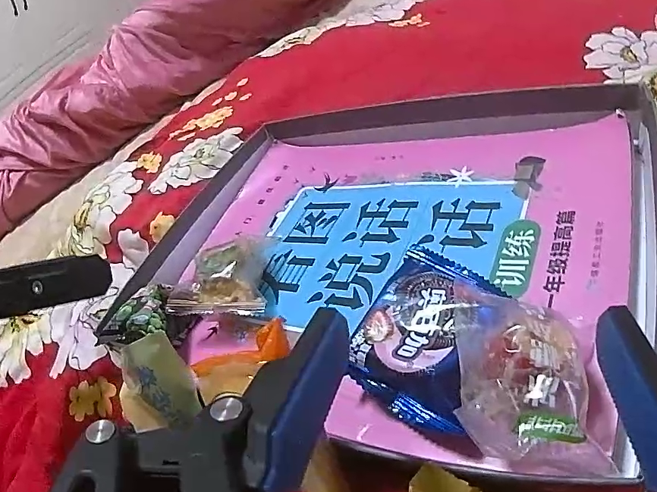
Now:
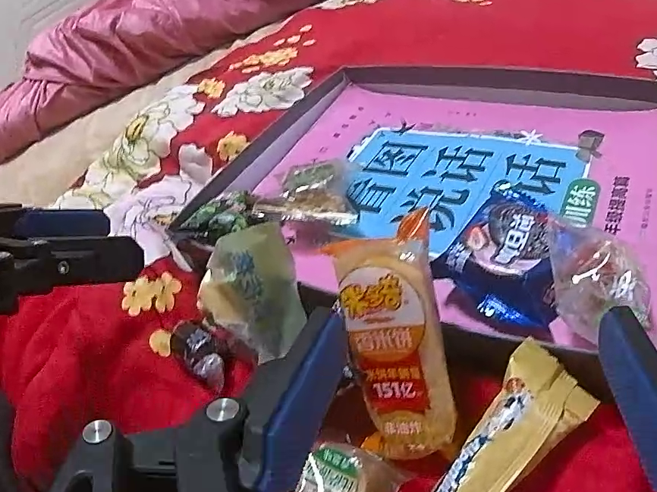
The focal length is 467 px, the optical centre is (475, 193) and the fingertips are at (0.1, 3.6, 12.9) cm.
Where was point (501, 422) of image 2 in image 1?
out of view
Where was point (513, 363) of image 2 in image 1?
out of view
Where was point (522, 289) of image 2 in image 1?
[431, 387]
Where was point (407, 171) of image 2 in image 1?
[327, 237]
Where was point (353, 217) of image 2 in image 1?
[265, 303]
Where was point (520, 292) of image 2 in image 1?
[430, 391]
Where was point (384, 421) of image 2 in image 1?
out of view
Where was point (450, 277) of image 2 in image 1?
[352, 375]
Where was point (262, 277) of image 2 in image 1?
[166, 388]
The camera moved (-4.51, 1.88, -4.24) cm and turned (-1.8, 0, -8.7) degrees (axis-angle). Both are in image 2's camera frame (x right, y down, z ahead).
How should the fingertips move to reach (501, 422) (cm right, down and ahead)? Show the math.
In image 1: out of view, so can't triangulate
Depth by eye ≈ 14.5 cm
Right of the camera ≈ 0.9 cm
Down from the camera ≈ 7.8 cm
From the fingertips = (right, down, depth) − fingertips = (0.9, 7.8, 14.5) − (0.1, 3.6, 12.9) = (0.8, 4.2, 1.6) cm
If I closed now, would that point be between the fingertips? no
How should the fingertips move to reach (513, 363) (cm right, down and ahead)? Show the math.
In image 1: out of view, so can't triangulate
Depth by eye ≈ 16.2 cm
Right of the camera ≈ 1.4 cm
Down from the camera ≈ 6.2 cm
From the fingertips = (right, down, depth) − fingertips = (1.4, 6.2, 16.2) − (0.1, 3.6, 12.9) = (1.3, 2.6, 3.3) cm
If I closed now, would that point be between the fingertips? no
